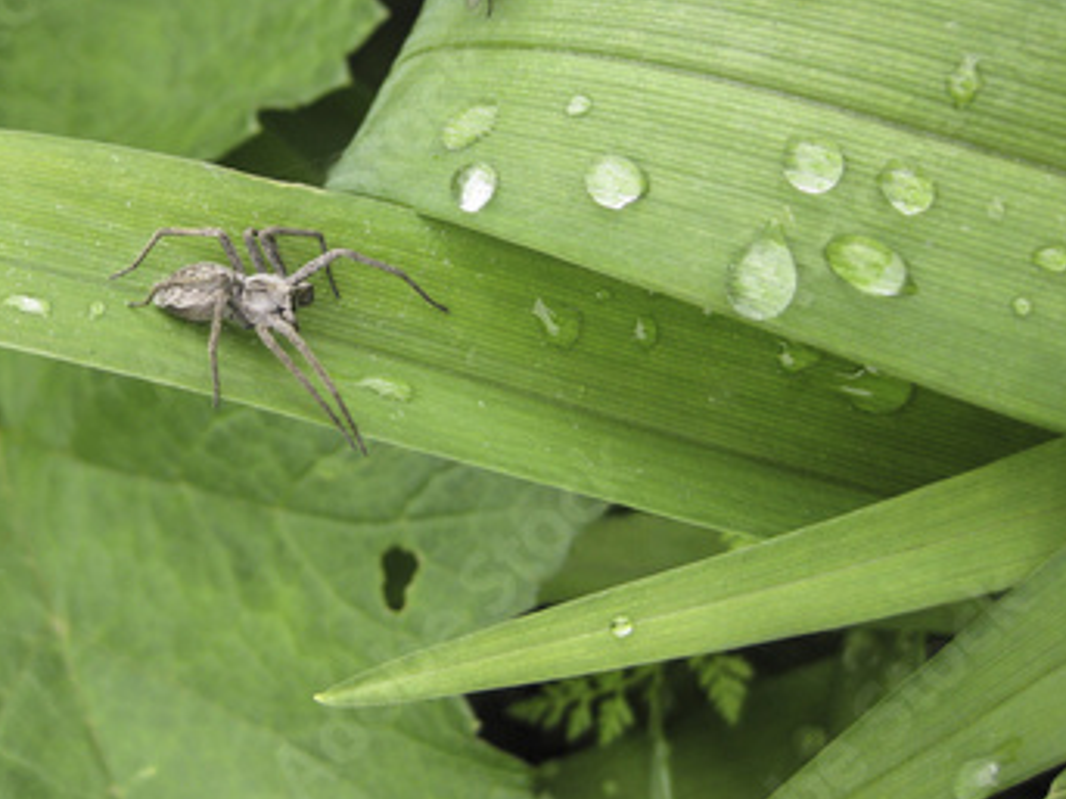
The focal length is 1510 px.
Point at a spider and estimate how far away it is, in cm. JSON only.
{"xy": [259, 303], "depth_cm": 13.5}
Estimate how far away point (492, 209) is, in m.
0.133
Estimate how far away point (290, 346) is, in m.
0.139
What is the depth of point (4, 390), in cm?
17.2
